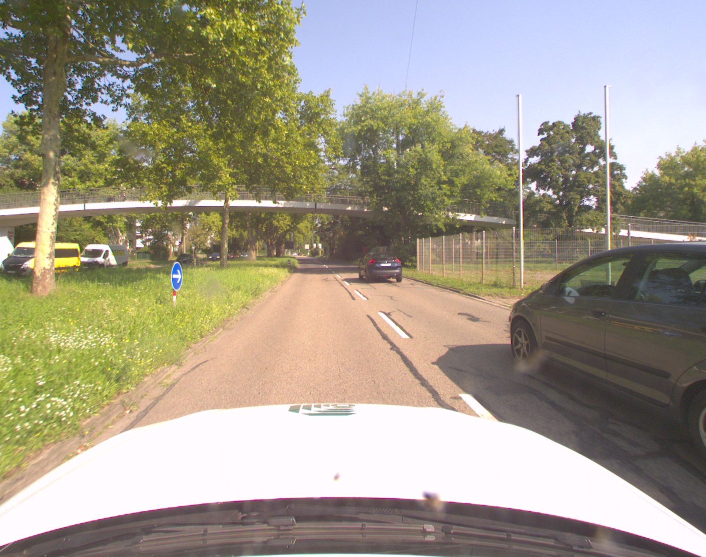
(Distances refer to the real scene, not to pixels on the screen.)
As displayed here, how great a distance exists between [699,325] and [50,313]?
25.6ft

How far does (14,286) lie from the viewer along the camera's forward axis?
10488 millimetres

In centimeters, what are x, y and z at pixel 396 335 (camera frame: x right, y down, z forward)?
(76, 101, 765)

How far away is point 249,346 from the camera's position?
6602mm

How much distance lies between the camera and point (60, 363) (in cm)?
400

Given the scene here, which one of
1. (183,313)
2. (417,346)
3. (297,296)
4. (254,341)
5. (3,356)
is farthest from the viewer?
(297,296)

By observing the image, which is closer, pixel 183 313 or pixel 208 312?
pixel 183 313

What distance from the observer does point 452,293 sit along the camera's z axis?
594 inches

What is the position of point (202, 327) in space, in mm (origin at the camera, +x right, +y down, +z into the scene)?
(-2741, 877, 7188)

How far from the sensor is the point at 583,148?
114 feet

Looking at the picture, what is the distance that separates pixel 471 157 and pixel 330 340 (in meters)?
22.3

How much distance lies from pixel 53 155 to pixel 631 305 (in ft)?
37.7

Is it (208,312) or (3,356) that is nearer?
(3,356)

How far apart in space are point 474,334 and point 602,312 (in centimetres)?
378

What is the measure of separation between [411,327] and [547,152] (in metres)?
34.1

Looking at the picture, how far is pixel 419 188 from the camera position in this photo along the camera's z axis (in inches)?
1040

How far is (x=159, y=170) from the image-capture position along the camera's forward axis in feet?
67.5

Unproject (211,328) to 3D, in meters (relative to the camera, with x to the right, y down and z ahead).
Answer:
(-2.74, 0.94, 7.68)

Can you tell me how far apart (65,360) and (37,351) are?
87 centimetres

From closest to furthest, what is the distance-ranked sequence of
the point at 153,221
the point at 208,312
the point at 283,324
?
the point at 208,312 → the point at 283,324 → the point at 153,221

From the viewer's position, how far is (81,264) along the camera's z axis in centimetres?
1741

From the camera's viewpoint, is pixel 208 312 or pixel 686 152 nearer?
pixel 208 312

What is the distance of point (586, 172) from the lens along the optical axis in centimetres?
3045
